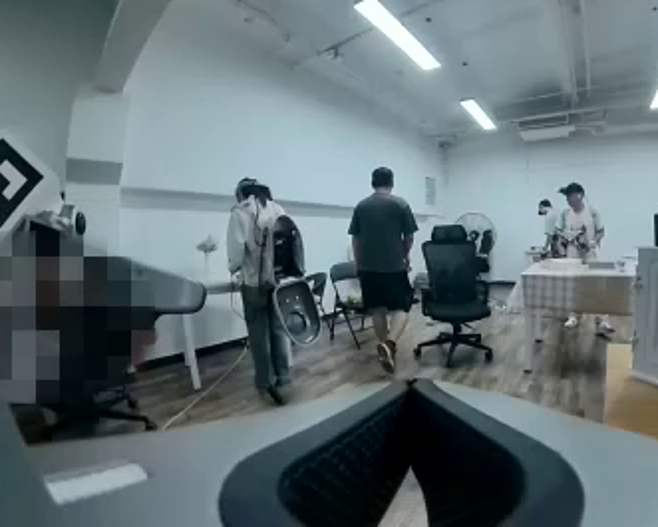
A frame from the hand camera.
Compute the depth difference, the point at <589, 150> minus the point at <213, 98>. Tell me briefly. 0.8 m farther.
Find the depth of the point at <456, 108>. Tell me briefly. 4.3 m, roughly.
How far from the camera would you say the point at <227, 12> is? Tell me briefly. Approximately 2.4 m.
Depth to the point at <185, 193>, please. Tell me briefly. Looks like 2.7 m.
